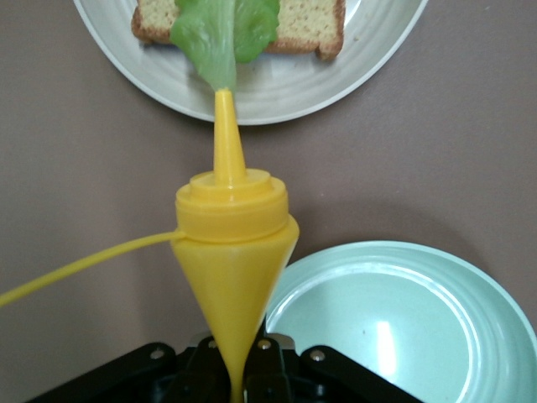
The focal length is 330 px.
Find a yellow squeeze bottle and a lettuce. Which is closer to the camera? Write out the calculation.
Yellow squeeze bottle: pixel (237, 226), depth ≈ 9.7 cm
Lettuce: pixel (221, 34), depth ≈ 13.9 cm
Compare the depths: 9.7 < 13.9
Answer: yellow squeeze bottle
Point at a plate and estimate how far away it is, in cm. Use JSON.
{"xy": [407, 310], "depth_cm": 21.4}
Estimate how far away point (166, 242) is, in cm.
22.6
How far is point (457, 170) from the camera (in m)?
0.200
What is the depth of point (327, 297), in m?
0.216
